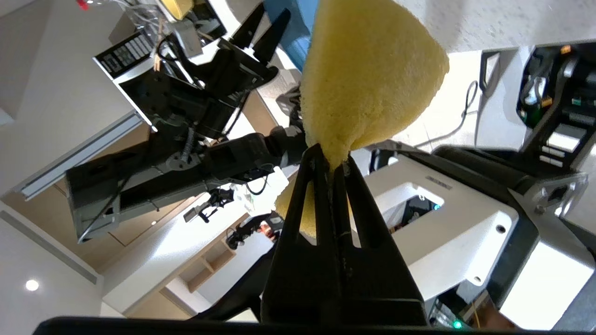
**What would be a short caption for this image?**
Robot gripper holding a yellow cloth

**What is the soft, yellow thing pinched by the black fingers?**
It looks like a yellow cloth.

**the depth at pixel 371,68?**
115 millimeters

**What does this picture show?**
A black gripper holds a soft yellow cloth-like item beside a speckled light surface, with black robot arms and white-and-black equipment in a bright room.

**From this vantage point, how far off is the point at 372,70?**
115 millimeters

